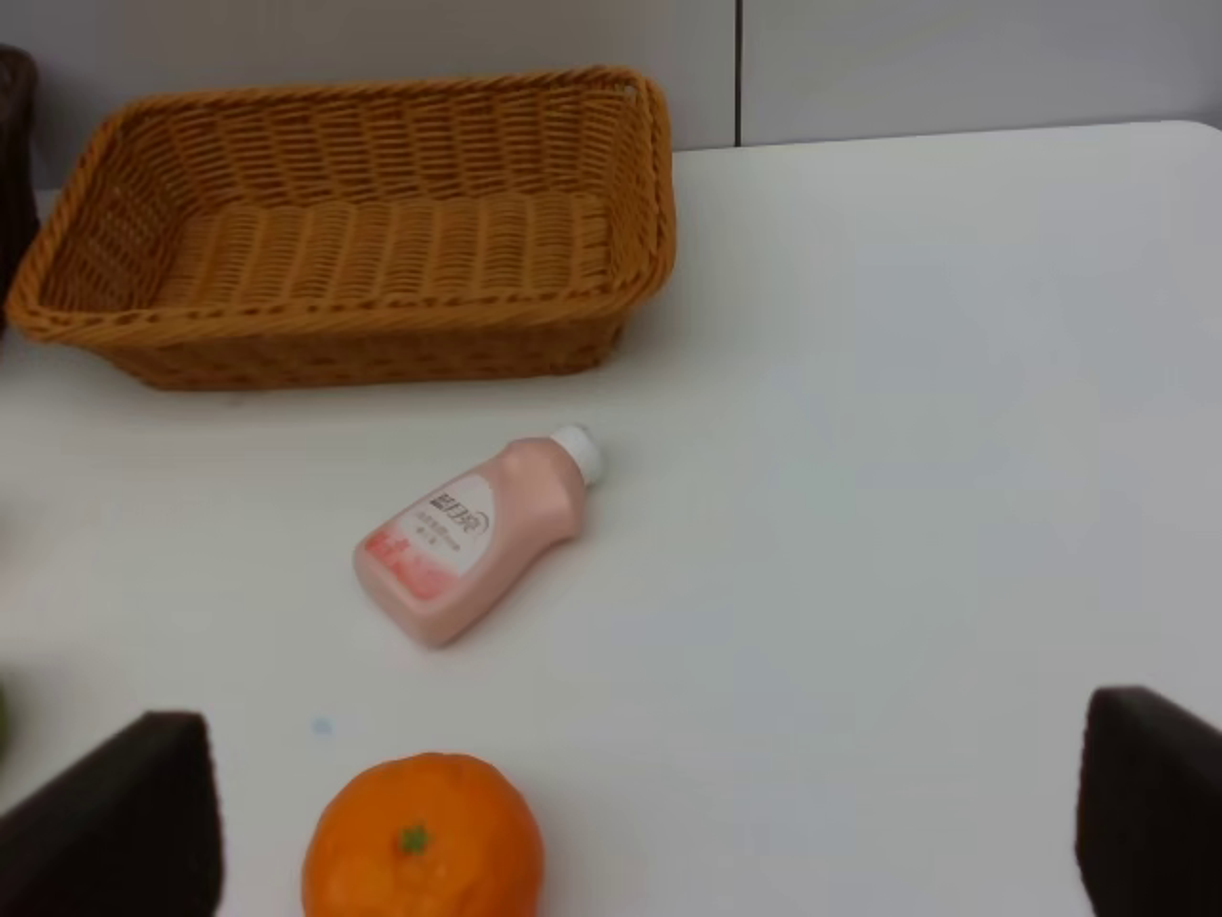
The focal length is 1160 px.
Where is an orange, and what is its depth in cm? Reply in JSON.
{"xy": [430, 835], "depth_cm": 34.8}
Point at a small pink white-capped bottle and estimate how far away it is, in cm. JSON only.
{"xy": [440, 564], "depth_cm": 44.6}
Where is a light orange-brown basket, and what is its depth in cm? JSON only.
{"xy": [440, 228], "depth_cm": 63.9}
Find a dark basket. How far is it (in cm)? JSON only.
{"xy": [20, 75], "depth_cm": 59.4}
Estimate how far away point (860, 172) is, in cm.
65.9
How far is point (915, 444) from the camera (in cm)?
51.7
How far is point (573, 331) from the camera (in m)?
0.518
